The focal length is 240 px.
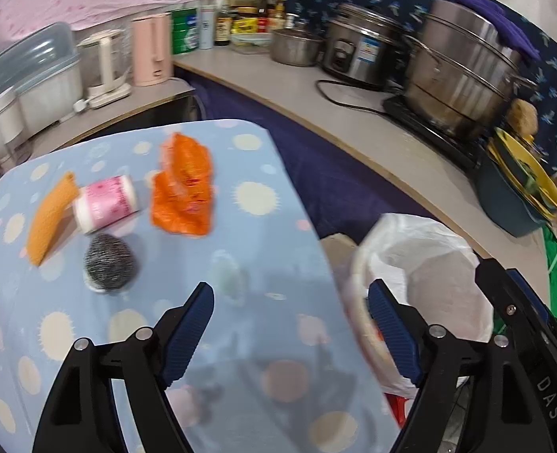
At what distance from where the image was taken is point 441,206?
35.1cm

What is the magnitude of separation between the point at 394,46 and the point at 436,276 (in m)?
0.647

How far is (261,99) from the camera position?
493 mm

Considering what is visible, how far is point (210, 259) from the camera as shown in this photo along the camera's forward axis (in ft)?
0.915

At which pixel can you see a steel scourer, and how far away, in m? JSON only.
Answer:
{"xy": [110, 263], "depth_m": 0.203}

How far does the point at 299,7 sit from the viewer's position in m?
0.800

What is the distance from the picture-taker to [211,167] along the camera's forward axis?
33.1 cm

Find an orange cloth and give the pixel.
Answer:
[49,219]

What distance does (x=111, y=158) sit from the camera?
1.123 feet

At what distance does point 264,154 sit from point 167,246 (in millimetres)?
231

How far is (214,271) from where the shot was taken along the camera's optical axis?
0.271 meters

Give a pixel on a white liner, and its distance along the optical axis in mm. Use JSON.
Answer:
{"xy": [427, 261], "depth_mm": 362}

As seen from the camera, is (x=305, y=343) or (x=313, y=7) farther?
(x=313, y=7)

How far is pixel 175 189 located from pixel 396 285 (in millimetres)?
282

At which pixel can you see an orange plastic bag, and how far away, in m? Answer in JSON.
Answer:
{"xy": [184, 193], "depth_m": 0.239}

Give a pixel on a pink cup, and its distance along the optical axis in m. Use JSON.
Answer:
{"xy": [106, 203], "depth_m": 0.245}

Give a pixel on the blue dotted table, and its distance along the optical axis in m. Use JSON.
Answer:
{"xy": [249, 340], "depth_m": 0.231}

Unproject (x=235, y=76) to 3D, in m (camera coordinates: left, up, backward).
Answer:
(0.121, 0.399, -0.560)

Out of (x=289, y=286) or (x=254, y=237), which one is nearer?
(x=289, y=286)

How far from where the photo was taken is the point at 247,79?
0.551m

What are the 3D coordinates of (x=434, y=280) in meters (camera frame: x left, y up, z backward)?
(-0.284, -0.102, -0.373)

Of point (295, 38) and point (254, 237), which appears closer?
point (254, 237)

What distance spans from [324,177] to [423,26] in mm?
475
